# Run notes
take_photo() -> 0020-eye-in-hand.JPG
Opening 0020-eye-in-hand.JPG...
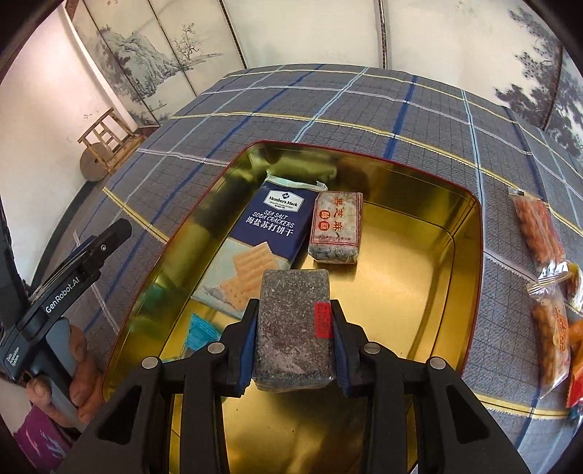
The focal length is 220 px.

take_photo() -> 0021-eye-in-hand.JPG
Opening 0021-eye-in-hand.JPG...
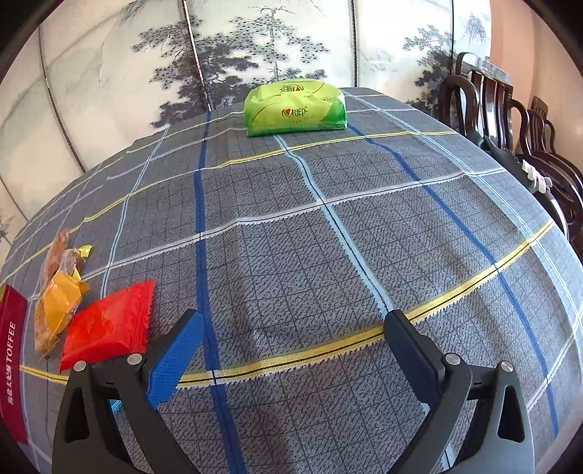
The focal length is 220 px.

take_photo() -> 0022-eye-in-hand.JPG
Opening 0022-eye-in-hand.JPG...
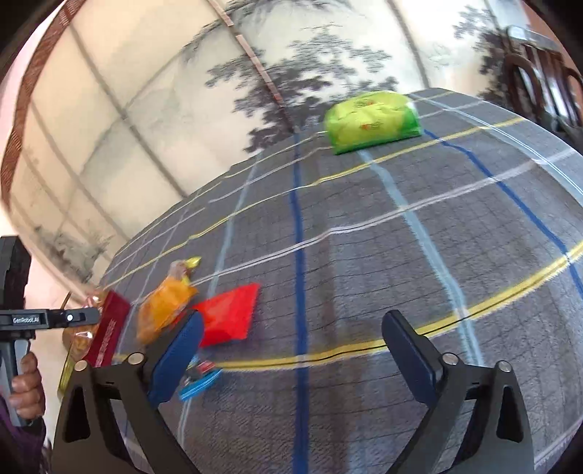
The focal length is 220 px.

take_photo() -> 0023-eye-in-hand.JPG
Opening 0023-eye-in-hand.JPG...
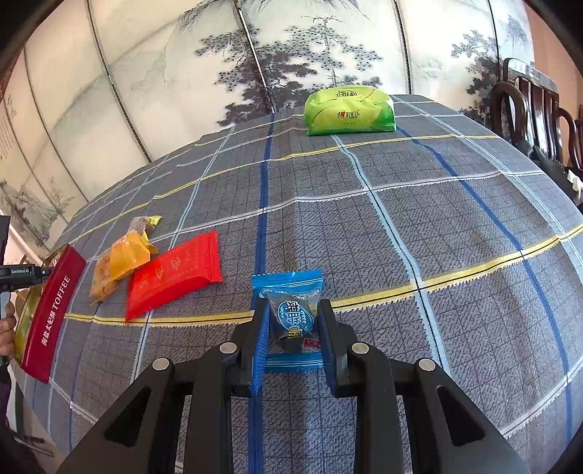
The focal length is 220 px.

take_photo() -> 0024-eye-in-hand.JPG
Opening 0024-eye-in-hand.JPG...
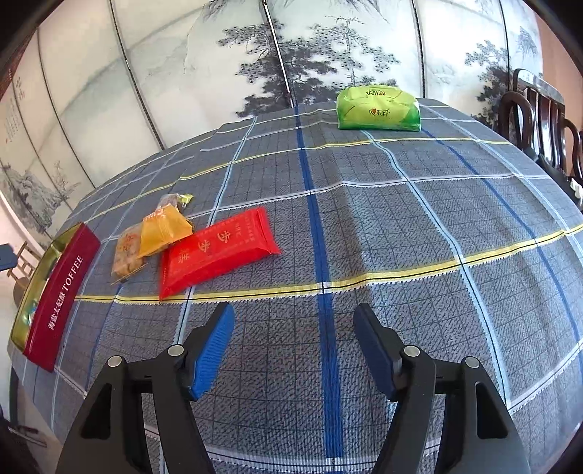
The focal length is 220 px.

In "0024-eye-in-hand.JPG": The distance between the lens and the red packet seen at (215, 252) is 7 inches.
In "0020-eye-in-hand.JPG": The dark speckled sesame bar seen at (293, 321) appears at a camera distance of 4 inches.
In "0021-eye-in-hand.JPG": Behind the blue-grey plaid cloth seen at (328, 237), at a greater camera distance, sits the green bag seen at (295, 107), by 4 inches.
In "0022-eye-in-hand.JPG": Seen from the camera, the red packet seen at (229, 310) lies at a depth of 7 inches.
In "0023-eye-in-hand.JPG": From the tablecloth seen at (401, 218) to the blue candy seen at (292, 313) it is 5 inches.
